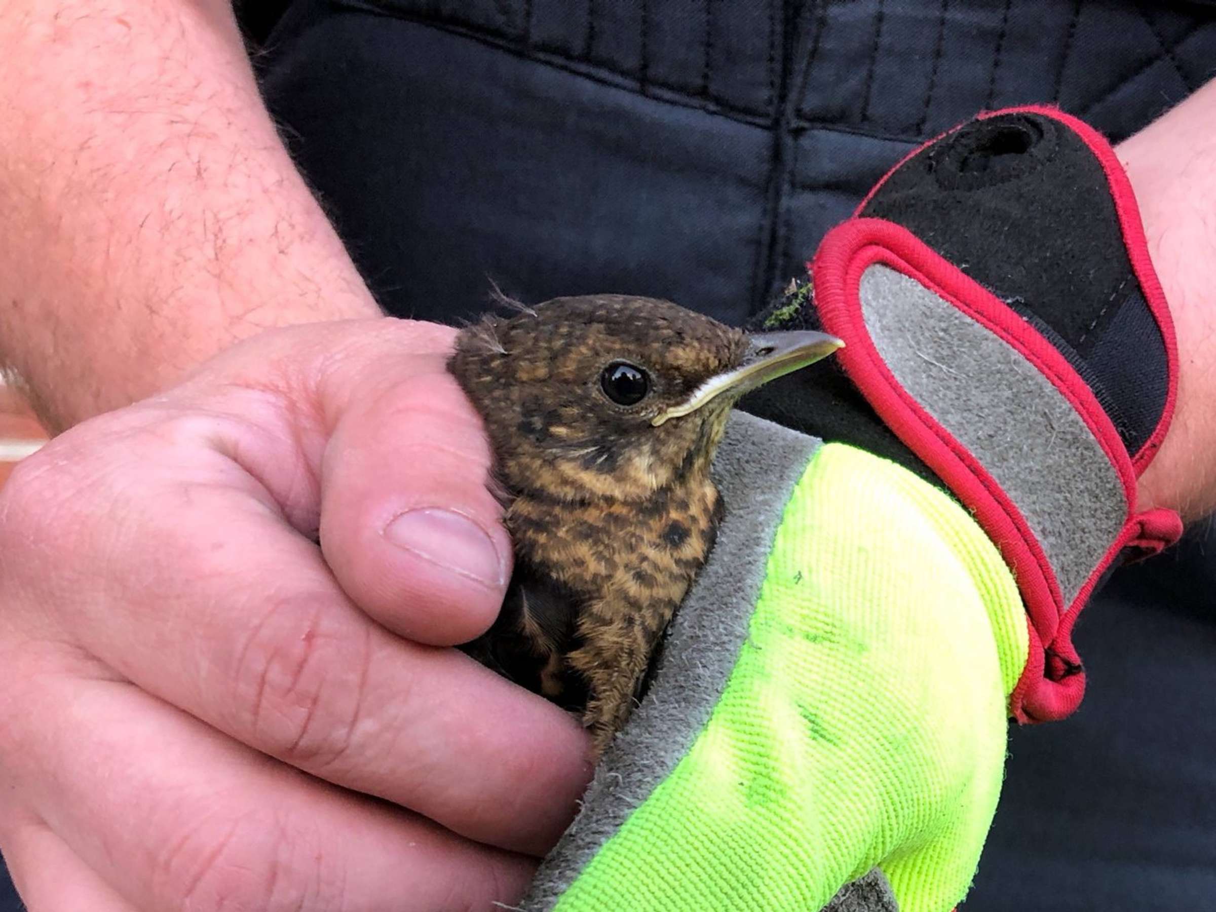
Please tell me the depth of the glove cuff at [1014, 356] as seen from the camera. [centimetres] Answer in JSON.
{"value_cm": 18.9}

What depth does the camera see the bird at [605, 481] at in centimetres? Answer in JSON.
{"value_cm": 18.3}

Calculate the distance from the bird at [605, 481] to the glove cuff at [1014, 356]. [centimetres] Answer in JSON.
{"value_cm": 5.9}

